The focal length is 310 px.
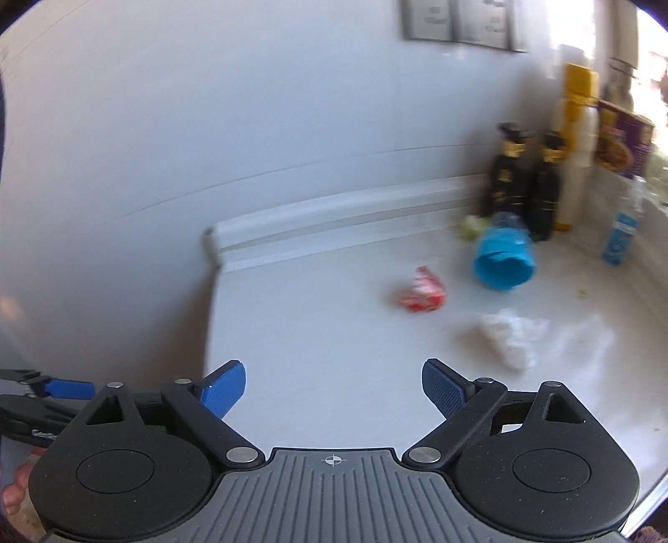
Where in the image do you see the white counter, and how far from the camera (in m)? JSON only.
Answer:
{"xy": [325, 317], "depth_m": 0.307}

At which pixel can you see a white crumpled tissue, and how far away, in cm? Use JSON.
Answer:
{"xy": [507, 336], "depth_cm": 24.0}

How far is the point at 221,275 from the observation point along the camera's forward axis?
0.377 m

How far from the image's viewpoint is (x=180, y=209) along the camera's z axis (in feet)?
1.092

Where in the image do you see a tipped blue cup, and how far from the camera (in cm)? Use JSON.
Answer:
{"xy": [504, 261], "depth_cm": 29.4}

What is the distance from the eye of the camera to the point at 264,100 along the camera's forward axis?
27.7 centimetres

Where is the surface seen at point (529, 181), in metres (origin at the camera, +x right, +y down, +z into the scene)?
(0.242, -0.133, 0.324)

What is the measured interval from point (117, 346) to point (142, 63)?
1.477ft

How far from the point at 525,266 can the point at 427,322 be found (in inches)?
4.82

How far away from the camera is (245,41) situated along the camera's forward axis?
0.228 m

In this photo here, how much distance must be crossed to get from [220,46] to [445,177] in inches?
12.37

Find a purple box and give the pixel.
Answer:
[626, 140]

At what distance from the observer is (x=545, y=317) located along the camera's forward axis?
275mm

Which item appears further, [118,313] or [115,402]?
[118,313]

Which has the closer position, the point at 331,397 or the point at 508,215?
the point at 331,397

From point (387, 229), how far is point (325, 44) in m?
0.235

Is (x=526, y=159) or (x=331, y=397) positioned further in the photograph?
(x=526, y=159)

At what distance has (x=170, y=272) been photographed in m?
0.382

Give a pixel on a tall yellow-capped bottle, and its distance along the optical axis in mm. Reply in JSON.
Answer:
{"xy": [578, 146], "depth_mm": 283}

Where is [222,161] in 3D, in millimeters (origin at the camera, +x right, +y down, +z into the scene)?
(-127, -139, 309)

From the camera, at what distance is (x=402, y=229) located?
0.388 m

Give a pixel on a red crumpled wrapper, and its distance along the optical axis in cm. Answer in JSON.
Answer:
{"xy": [420, 291], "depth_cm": 29.0}

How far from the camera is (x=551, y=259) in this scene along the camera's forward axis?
0.335 m
